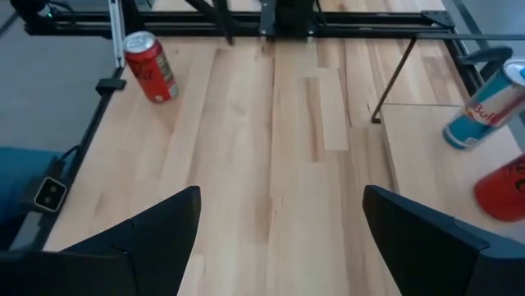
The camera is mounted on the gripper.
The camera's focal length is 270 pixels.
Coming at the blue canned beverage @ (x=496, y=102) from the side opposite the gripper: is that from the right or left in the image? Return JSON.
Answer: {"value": "right"}
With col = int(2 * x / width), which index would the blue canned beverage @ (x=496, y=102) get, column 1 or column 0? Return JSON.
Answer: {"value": "column 1"}
